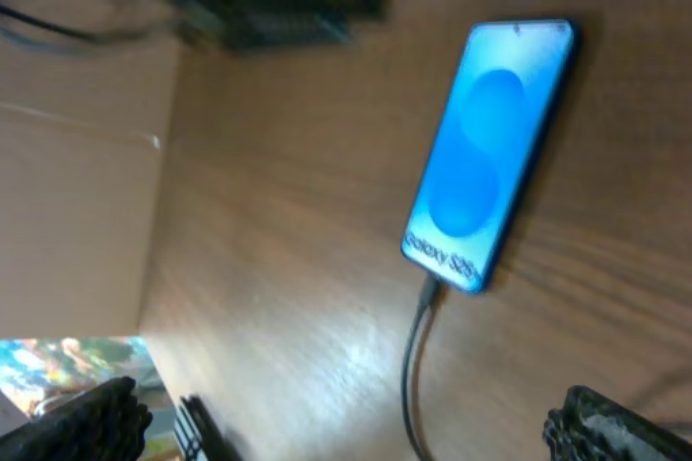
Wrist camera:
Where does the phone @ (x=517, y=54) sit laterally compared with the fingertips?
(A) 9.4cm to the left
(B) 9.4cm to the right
(B) 9.4cm to the right
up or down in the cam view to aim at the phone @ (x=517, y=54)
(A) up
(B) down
(A) up
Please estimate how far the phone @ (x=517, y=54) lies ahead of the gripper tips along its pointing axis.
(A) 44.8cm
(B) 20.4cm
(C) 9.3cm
(B) 20.4cm
